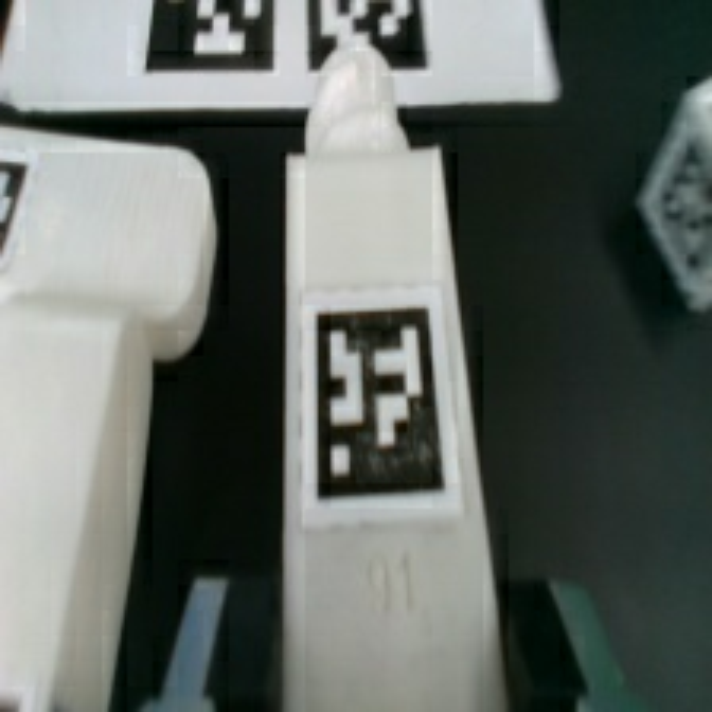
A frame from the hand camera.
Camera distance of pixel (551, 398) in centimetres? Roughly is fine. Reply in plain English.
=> From the look of it, pixel (551, 398) is 16 centimetres from the camera.
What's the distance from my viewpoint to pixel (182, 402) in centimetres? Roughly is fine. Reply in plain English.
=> The distance between the camera and pixel (182, 402) comes out to 15 centimetres.
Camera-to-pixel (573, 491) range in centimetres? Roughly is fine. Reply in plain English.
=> The image puts pixel (573, 491) at a depth of 15 centimetres.
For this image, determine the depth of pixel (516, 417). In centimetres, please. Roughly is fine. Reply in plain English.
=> From the look of it, pixel (516, 417) is 16 centimetres from the camera.
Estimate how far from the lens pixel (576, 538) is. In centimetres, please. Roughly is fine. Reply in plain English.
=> Along the camera's viewing axis, pixel (576, 538) is 15 centimetres out.
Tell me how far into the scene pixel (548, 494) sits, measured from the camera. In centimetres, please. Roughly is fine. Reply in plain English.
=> From where the picture was taken, pixel (548, 494) is about 15 centimetres away.
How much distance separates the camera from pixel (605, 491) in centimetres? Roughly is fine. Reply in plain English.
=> The depth of pixel (605, 491) is 15 centimetres.
